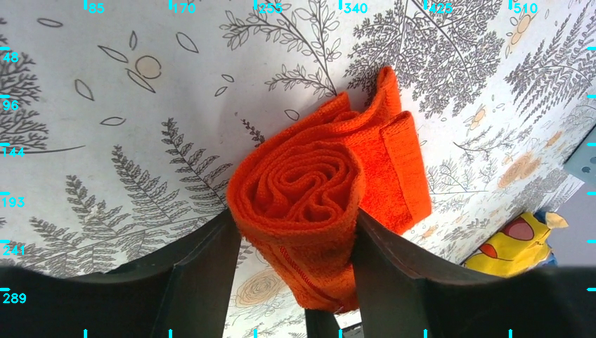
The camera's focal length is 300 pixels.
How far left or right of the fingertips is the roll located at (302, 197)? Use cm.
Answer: right by 0.4 centimetres
